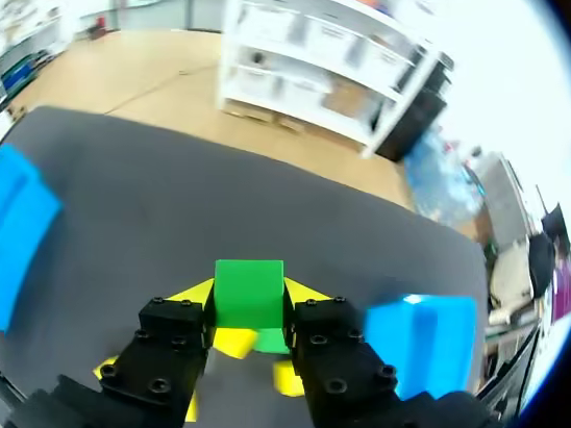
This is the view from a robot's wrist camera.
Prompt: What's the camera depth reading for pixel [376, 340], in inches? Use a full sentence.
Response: The range from the camera to pixel [376, 340] is 7.8 in.

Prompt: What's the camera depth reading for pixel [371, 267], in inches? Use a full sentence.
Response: The range from the camera to pixel [371, 267] is 10.4 in.

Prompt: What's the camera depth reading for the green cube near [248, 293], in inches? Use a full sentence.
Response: The range from the camera to the green cube near [248, 293] is 4.0 in.

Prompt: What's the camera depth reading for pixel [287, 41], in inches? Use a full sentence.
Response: The range from the camera to pixel [287, 41] is 37.6 in.

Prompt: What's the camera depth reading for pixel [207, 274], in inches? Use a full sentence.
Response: The range from the camera to pixel [207, 274] is 8.2 in.

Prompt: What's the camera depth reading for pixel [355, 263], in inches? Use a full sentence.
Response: The range from the camera to pixel [355, 263] is 10.2 in.

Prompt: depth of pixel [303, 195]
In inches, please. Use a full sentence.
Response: From the lens, pixel [303, 195] is about 11.1 in away.

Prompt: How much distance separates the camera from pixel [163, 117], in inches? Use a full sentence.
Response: In camera coordinates, pixel [163, 117] has a depth of 46.5 in.

